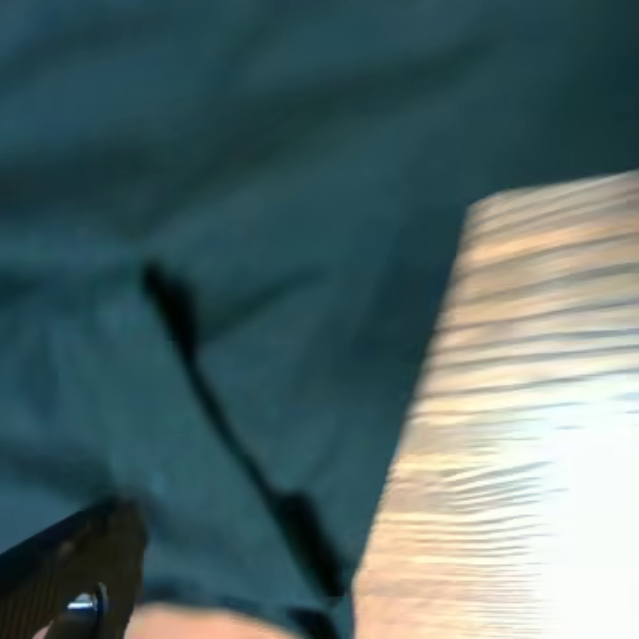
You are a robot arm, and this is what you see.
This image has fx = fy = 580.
From what the wrist cam shows, up or down to be dead-on the garment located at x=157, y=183?
Answer:
Up.
From the tips of the fingers, how far forward along the approach axis is the garment?
Answer:
Around 11.8 cm.
Where's the garment relative to the claw, left or right?
Answer:
Left.
